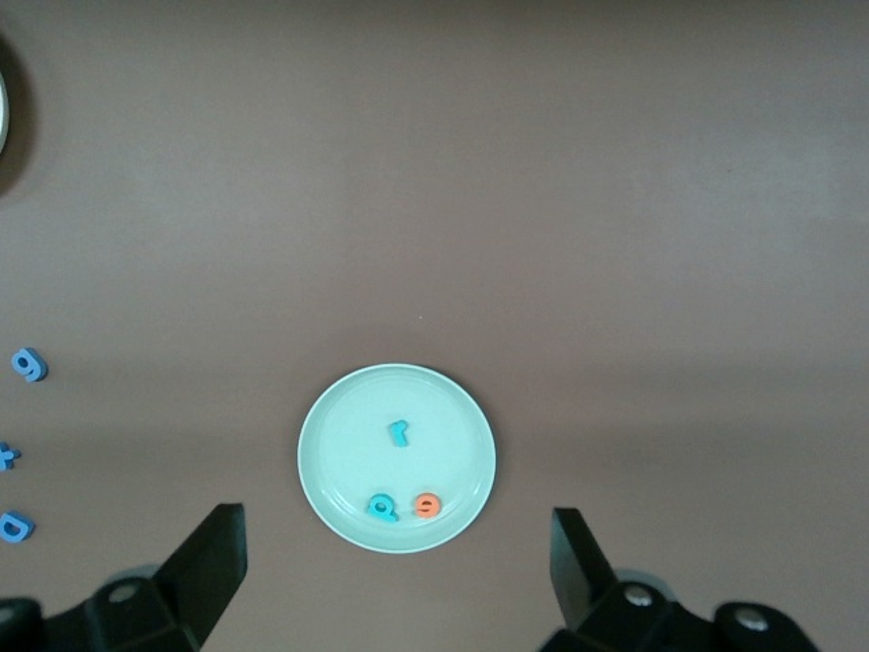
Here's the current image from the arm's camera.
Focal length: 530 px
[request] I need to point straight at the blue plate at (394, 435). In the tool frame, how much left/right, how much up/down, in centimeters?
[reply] left: 3.0, down: 9.3
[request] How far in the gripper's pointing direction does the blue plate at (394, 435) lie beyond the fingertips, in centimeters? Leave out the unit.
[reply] 36.7
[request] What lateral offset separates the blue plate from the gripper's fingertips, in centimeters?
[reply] left: 3.0
